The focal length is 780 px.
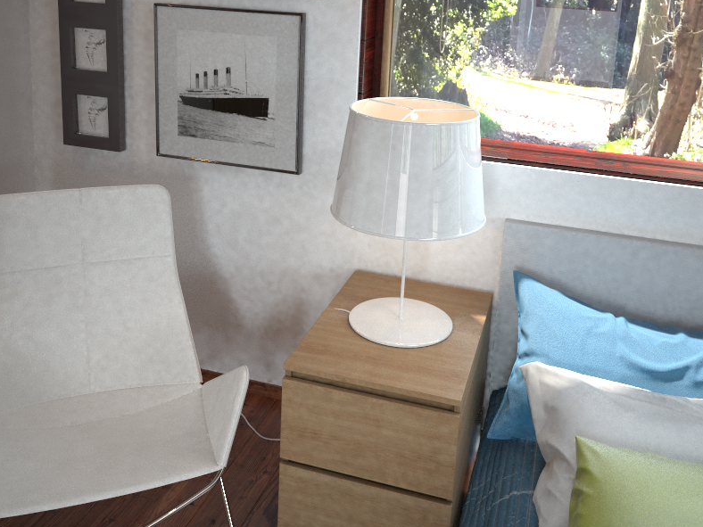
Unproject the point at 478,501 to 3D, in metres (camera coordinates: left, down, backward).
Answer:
(-0.30, 0.55, -1.99)

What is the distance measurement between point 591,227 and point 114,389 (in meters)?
1.41

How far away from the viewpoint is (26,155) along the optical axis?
268 cm

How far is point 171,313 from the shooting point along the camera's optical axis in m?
2.28

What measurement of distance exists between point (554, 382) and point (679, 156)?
2.57ft

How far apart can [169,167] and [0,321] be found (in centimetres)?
73

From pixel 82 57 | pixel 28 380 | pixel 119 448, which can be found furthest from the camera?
pixel 82 57

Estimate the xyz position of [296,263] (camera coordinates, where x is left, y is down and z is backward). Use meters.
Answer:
(0.18, 0.00, -2.56)

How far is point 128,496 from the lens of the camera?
7.50 ft

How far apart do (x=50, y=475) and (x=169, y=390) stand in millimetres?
424

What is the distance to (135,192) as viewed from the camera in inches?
87.9

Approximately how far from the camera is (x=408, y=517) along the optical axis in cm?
198

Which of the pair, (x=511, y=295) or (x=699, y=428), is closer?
(x=699, y=428)

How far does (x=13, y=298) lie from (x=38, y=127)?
80 cm

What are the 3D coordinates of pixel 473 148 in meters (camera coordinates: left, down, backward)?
(-0.30, -0.28, -1.89)

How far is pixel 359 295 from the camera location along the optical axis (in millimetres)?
2312

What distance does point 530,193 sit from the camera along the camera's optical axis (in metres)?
2.26

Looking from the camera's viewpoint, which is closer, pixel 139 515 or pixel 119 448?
pixel 119 448

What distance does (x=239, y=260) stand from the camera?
2624 mm

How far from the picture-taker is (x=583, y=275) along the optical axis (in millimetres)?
2263

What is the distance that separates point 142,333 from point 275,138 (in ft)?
2.26

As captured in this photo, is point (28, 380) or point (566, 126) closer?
point (28, 380)

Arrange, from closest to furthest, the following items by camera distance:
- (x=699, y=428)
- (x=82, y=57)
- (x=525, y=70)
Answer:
(x=699, y=428), (x=525, y=70), (x=82, y=57)
